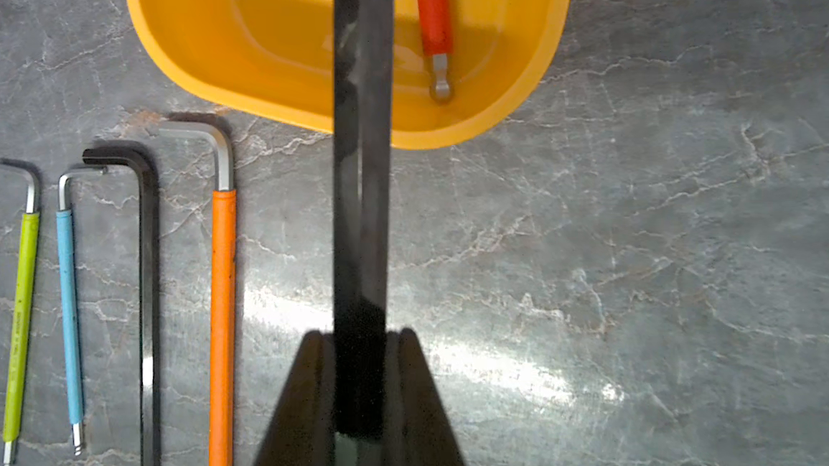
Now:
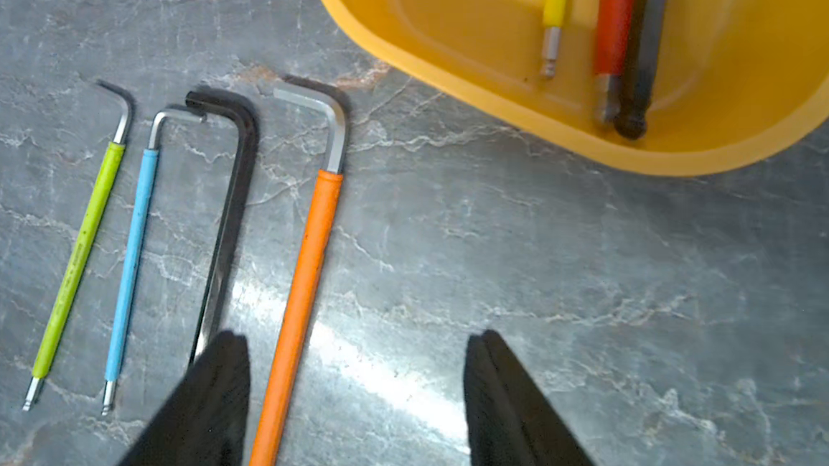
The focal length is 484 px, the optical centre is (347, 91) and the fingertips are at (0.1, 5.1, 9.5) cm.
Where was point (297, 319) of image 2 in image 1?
[223, 324]
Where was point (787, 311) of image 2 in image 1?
[598, 207]
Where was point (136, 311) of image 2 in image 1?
[85, 357]
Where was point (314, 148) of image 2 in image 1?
[208, 173]
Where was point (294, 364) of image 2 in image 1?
[229, 362]
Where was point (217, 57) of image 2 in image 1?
[104, 111]
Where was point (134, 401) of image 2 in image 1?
[102, 435]
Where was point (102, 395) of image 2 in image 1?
[72, 438]
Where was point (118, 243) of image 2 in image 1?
[55, 302]
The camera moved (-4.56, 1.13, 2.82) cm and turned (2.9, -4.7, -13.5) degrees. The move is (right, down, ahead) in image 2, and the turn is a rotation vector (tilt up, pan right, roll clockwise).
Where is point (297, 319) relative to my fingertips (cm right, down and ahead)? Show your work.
Same point in image 1: (223, 324)
Lens distortion: small
Without the rotation = (223, 324) rotated by (-2.9, 4.7, 13.5) degrees = (208, 318)
Shift in x = 208 − 297 = -89 px
Pixels from centre = 208 − 347 = -139 px
Depth = (focal length × move right − pixels from centre × move ahead) ÷ shift = (484 × (-4.56) − (-139) × 2.82) ÷ (-89) = (-2207.04 − (-391.98)) ÷ (-89) = -1815.06 ÷ (-89) = 20.4 cm
Right of the camera ≈ -2.1 cm
Down from the camera ≈ 9.0 cm
From the fingertips = (right, down, depth) − fingertips = (-2.1, 9.0, 20.4) − (0.1, 5.1, 9.5) = (-2.2, 3.9, 10.9) cm
Would closing now pinch that exact spot? no
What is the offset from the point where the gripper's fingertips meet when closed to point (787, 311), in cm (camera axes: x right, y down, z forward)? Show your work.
Same point in image 1: (598, 207)
Lens distortion: small
Without the rotation = (598, 207) rotated by (-2.9, 4.7, 13.5) degrees = (615, 303)
Shift in x = 615 − 787 = -172 px
Pixels from centre = 615 − 347 = 268 px
Depth = (focal length × move right − pixels from centre × move ahead) ÷ shift = (484 × (-4.56) − 268 × 2.82) ÷ (-172) = (-2207.04 − 755.76) ÷ (-172) = -2962.8 ÷ (-172) = 17.2 cm
Right of the camera ≈ 15.7 cm
Down from the camera ≈ 7.4 cm
From the fingertips = (right, down, depth) − fingertips = (15.7, 7.4, 17.2) − (0.1, 5.1, 9.5) = (15.6, 2.3, 7.7) cm
Would closing now pinch that exact spot? no
